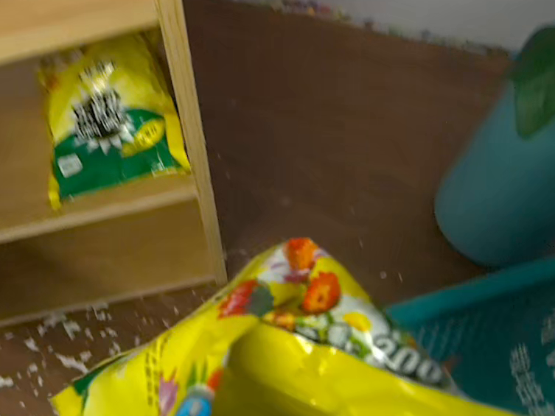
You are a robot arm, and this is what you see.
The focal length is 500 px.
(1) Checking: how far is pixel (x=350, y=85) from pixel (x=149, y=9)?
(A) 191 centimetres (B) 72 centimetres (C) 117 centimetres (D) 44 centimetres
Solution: (D)
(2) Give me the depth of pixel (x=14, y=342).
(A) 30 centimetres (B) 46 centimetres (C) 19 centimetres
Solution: (B)
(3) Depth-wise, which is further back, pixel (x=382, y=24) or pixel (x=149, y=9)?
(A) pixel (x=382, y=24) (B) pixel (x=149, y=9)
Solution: (A)
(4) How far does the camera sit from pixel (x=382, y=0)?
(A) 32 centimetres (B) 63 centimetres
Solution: (B)
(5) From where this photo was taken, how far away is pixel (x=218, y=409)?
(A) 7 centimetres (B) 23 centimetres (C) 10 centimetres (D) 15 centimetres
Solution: (C)
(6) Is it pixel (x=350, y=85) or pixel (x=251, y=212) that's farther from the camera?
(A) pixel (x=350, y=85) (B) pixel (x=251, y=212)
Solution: (A)
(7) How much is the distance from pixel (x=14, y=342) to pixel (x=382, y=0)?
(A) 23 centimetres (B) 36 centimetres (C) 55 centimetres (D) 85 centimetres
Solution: (C)
